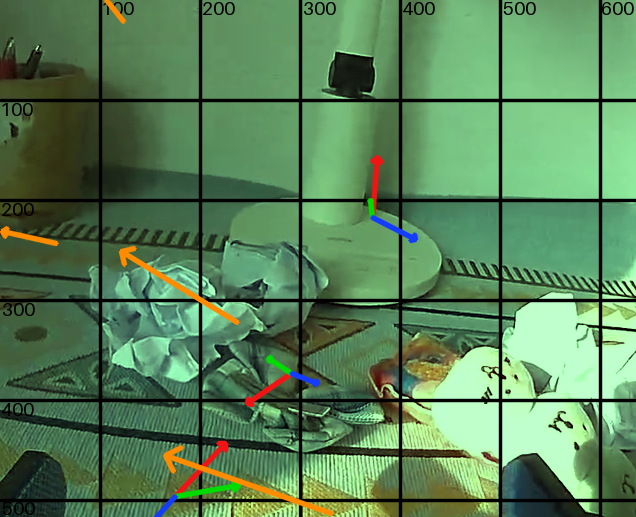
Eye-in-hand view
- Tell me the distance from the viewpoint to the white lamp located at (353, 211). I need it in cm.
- 41.1 cm.
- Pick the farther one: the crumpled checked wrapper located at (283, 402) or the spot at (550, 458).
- The crumpled checked wrapper located at (283, 402).
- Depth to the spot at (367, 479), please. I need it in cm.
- 20.7 cm.
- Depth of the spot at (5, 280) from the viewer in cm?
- 29.9 cm.
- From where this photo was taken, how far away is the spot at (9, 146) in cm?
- 33.6 cm.
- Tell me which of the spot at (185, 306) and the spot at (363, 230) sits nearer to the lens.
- The spot at (185, 306).
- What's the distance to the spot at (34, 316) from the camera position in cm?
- 27.1 cm.
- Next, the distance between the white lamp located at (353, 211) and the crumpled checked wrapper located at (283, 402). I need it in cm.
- 21.6 cm.
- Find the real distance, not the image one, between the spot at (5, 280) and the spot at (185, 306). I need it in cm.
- 15.0 cm.
